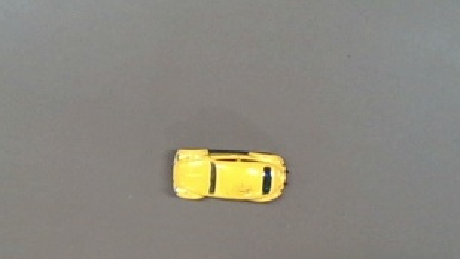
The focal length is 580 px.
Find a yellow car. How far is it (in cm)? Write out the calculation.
Position in the image: (218, 174)
Endpoints: (173, 173), (284, 178)
Span in pixels = √((284 - 173)² + (178 - 173)²) = 111 px
Real span ≈ 10.4 cm
Depth = focal length × real span / span in pixels = 580 × 10.4 / 111 = 54.3 cm
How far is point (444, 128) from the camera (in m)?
0.543
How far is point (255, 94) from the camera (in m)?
0.547
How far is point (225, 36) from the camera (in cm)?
53.9
